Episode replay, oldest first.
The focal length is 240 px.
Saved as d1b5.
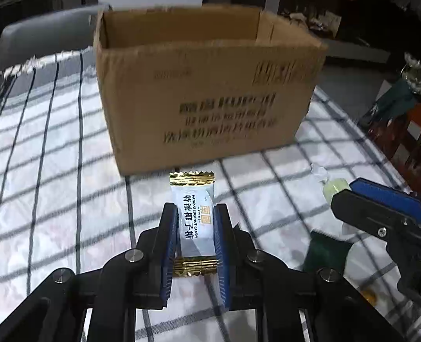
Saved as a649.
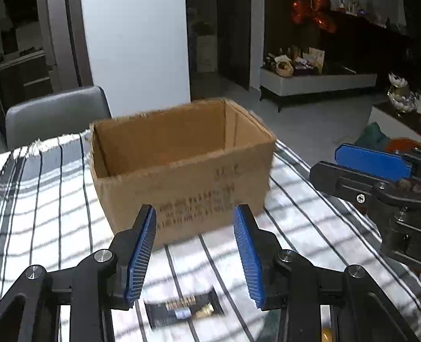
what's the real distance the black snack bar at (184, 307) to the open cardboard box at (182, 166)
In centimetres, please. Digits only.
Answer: 17.4
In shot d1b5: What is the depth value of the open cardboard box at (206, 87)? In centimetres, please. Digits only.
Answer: 19.9
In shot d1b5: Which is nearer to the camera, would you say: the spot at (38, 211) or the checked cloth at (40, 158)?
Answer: spot at (38, 211)
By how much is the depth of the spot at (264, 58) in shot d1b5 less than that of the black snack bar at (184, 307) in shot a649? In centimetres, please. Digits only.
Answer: 6.8
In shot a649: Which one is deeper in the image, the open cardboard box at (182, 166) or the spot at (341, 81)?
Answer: spot at (341, 81)
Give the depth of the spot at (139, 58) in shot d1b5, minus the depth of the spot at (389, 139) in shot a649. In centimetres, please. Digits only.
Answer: -31.9
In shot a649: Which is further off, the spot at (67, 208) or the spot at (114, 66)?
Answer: spot at (114, 66)
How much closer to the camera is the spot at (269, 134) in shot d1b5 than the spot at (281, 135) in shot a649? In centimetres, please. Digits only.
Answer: 171.7
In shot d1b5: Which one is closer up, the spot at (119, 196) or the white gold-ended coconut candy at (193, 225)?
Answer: white gold-ended coconut candy at (193, 225)
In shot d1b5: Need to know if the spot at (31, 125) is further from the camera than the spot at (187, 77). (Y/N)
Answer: Y.
